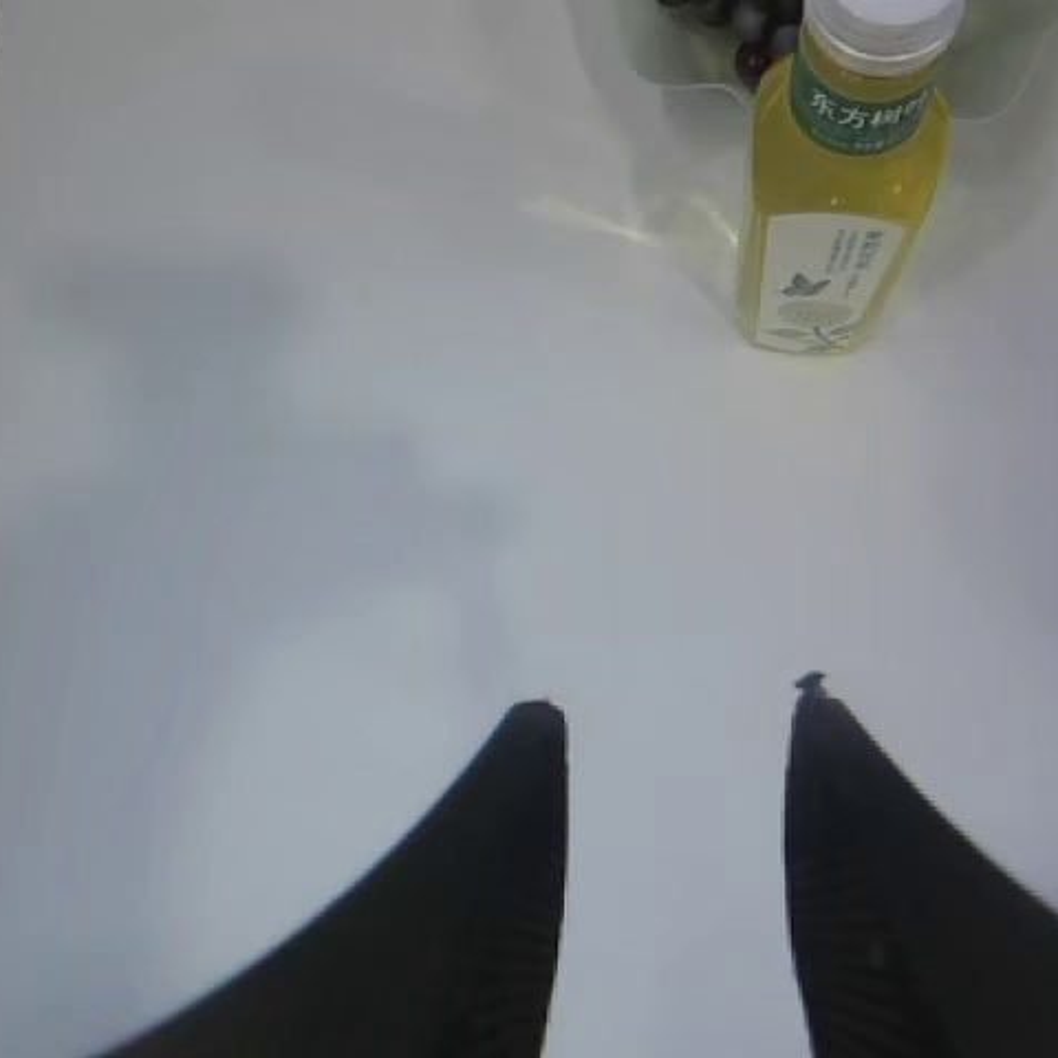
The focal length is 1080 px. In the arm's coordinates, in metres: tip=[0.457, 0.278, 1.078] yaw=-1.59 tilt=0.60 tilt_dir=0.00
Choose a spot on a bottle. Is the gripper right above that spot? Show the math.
Bottle: pixel (847, 111)
Going straight down, the gripper lands at: (672, 757)
Offset right in the picture ≈ 0.048 m
Offset up in the picture ≈ 0.178 m
Picture right, in the arm's axes = (cos(yaw), sin(yaw)) = (cos(-1.59), sin(-1.59)) = (-0.019, -1.000)
Picture up, in the arm's axes = (-sin(yaw), cos(yaw)) = (1.000, -0.019)
Move = offset right × picture right + offset up × picture up = 0.048 × (-0.019, -1.000) + 0.178 × (1.000, -0.019) = (0.177, -0.051) m
Goal = tip + move = (0.457, 0.278) + (0.177, -0.051) = (0.634, 0.227) m
Distance to move = √(0.177² + (-0.051)²) = 0.184 m
Lined up (within 0.02 m)? 0.184 ≥ 0.02, so no
